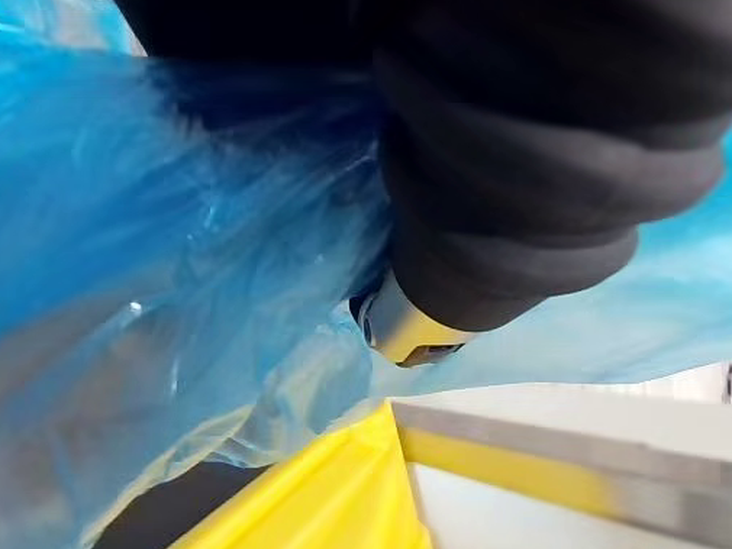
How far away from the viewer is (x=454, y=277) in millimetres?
77

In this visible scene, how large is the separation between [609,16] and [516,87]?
0.011m

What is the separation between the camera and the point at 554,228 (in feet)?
0.196

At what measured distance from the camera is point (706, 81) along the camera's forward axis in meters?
0.043

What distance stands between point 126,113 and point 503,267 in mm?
102

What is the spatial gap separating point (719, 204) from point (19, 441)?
0.229 m

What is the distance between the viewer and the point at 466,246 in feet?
0.228

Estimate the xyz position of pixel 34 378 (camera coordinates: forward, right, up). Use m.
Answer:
(0.139, -0.098, -0.031)

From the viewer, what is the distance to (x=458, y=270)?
0.074m

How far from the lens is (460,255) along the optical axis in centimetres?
7.1

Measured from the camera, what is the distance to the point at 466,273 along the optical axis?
73mm

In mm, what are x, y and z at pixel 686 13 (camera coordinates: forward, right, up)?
(39, 30, 25)

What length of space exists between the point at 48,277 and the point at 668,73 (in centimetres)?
15.1

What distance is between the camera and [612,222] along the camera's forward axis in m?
0.059

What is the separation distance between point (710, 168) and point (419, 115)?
0.041m

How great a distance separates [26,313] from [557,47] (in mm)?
151

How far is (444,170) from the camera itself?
6.3cm

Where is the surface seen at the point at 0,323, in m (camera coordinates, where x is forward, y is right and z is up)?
(0.135, -0.104, -0.014)
